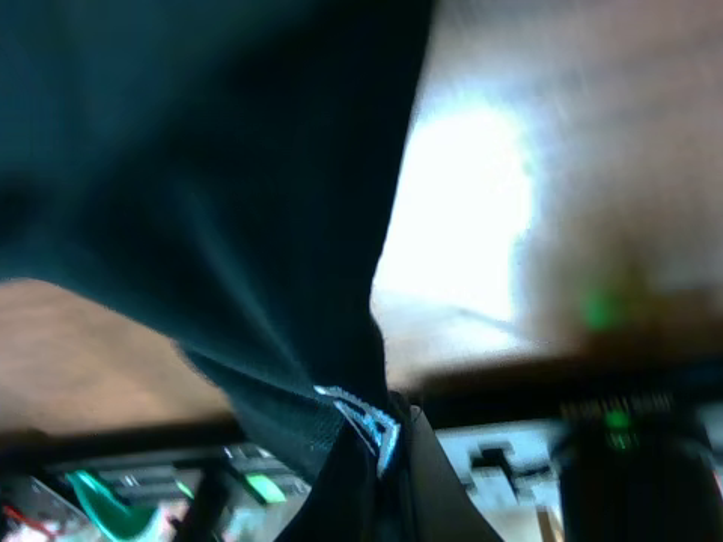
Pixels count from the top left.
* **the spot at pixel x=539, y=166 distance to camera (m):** 0.171
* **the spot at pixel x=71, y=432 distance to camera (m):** 0.375
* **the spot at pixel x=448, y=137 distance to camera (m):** 0.172
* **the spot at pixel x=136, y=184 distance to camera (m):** 0.202
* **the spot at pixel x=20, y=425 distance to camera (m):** 0.386
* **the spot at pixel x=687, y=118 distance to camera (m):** 0.150
